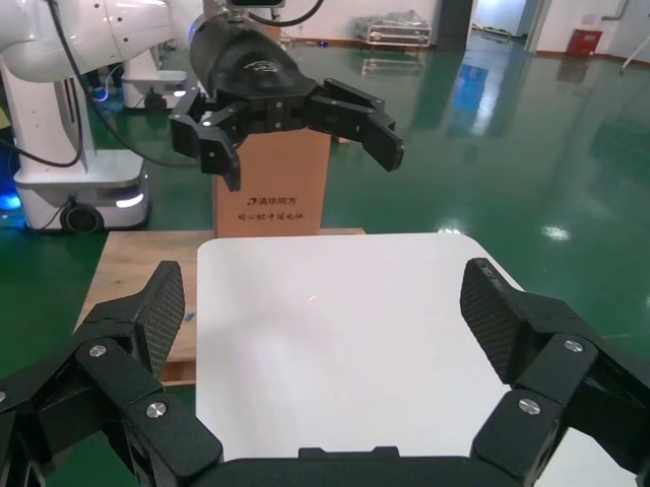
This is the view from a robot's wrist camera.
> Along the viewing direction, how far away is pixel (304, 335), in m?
0.69m.
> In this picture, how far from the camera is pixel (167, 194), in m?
2.61m.
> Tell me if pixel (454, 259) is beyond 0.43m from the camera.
Yes.
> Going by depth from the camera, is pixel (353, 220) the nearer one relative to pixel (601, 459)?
No.
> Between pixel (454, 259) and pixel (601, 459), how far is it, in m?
0.42m.
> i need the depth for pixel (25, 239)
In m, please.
2.07m.
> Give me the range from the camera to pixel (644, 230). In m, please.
2.64m.
